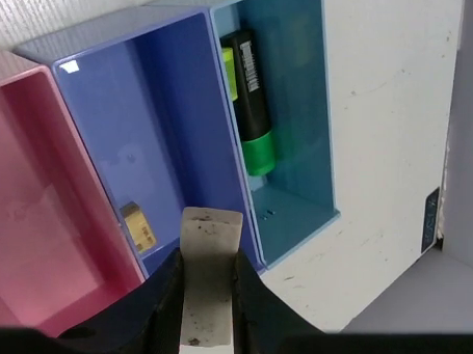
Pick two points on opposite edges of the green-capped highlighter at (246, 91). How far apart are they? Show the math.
Real size ≈ 10.5 cm
Opposite edges: (235, 32), (263, 175)
Apparent size = sqrt((263 - 235)^2 + (175 - 32)^2) = 146 px
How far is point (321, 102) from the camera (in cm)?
25.6
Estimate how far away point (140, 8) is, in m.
0.215
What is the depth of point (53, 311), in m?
0.270
